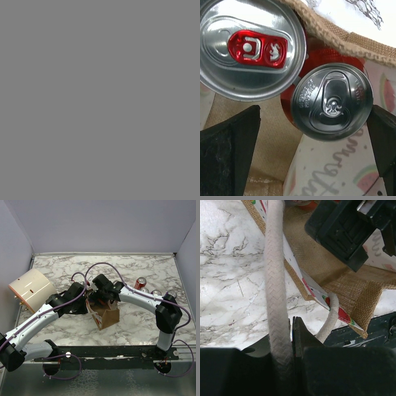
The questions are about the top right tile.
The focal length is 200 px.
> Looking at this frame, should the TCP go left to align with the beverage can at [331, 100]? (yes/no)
no
